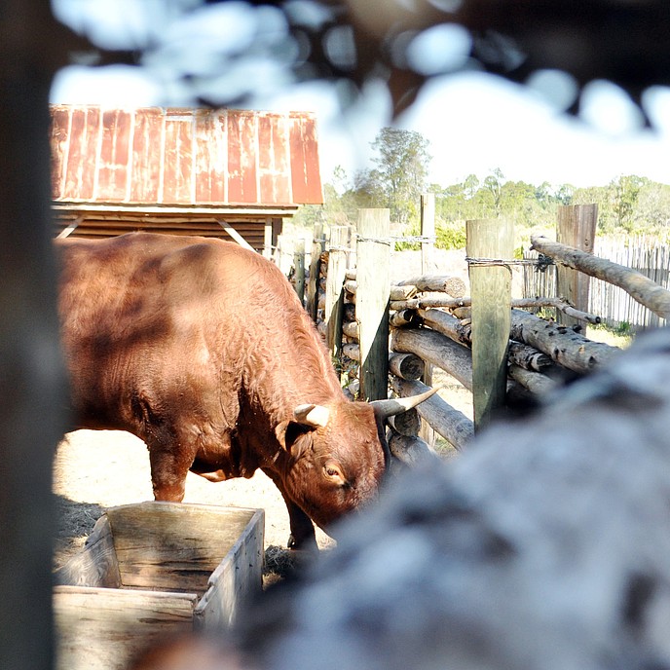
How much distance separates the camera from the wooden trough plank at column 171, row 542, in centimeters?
I'd estimate 417.1 cm.

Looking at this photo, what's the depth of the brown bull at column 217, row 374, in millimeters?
4489 mm from the camera.

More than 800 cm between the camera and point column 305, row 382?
nope

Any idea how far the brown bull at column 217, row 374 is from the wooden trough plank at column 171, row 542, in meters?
I'd say 0.780 m.

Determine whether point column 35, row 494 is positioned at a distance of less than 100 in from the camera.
yep

